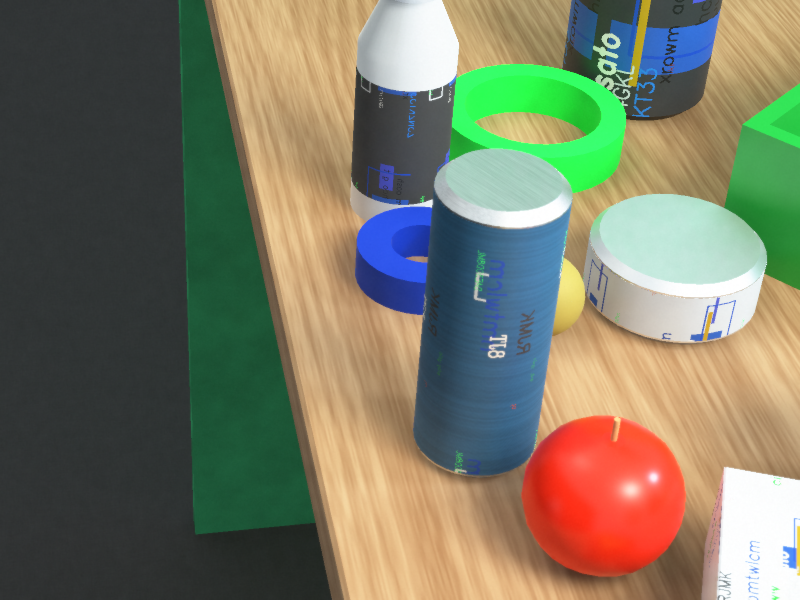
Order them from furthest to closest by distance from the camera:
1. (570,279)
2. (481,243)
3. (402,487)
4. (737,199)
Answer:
(737,199) > (570,279) > (402,487) > (481,243)

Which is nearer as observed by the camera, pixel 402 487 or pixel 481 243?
pixel 481 243

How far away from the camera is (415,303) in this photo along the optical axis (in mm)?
737

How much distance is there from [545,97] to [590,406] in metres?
0.260

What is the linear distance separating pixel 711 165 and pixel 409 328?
0.235m

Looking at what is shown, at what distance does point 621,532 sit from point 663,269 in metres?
0.181

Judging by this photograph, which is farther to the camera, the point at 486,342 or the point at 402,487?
the point at 402,487

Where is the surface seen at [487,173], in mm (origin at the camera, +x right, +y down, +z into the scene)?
(33, -48, 593)

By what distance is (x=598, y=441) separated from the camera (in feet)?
1.928

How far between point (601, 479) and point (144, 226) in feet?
4.530

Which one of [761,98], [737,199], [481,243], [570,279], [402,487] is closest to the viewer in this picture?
[481,243]

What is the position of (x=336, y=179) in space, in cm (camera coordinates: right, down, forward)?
(-3.4, -6.5, 83.3)

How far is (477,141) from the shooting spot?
0.826m

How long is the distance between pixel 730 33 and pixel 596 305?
33.2cm

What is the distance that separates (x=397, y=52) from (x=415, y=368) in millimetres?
153

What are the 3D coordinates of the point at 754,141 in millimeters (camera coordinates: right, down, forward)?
(172, -77, 754)

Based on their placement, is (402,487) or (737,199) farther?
(737,199)

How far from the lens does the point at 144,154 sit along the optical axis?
6.645 ft

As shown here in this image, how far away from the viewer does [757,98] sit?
3.061 ft

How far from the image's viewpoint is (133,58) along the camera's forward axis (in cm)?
223.2

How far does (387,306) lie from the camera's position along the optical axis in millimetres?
743

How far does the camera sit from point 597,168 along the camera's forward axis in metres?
0.836

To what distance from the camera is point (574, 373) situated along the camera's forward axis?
712 millimetres
